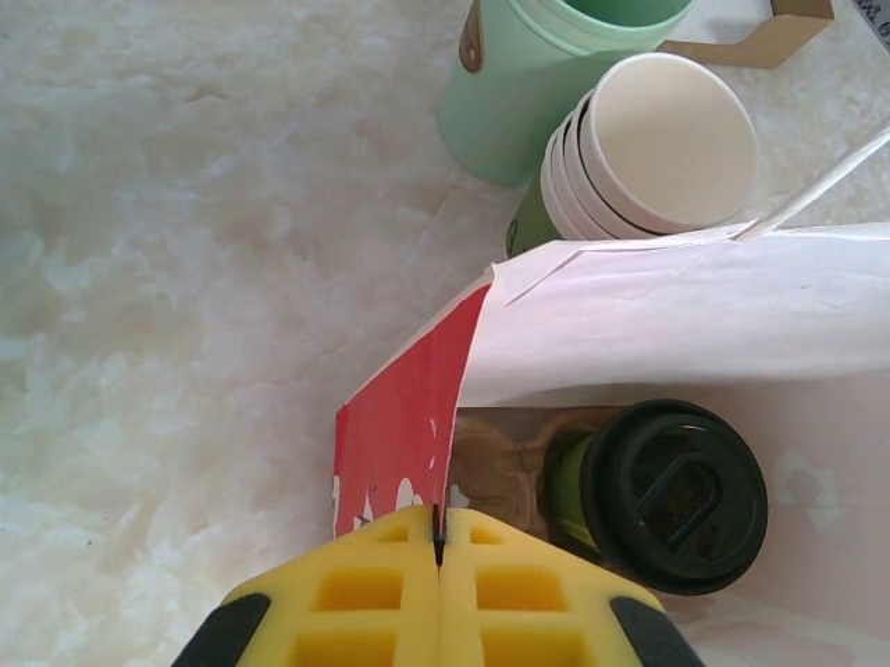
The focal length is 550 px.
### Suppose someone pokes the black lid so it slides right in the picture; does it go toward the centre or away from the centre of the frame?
Away from the centre

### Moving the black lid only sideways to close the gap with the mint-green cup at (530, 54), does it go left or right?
Left

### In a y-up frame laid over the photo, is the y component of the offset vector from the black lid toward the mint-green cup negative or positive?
Positive

